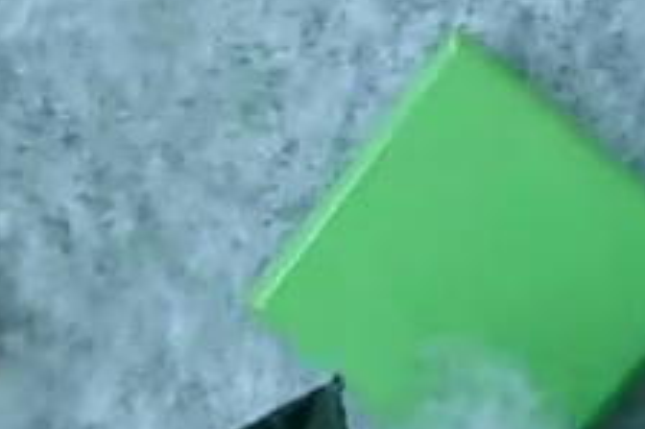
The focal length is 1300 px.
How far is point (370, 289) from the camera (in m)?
0.133
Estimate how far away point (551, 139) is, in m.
0.128
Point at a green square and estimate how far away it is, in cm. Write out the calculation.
Position in the image: (485, 237)
Opposite edges: (351, 167), (621, 387)
Size in pixels = √((621 - 351)² + (387 - 167)²) = 348 px
Real size ≈ 3.5 cm
Distance = focal length · real size / size in pixels = 1300 · 3.5 / 348 = 13.1 cm
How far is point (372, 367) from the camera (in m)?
0.134
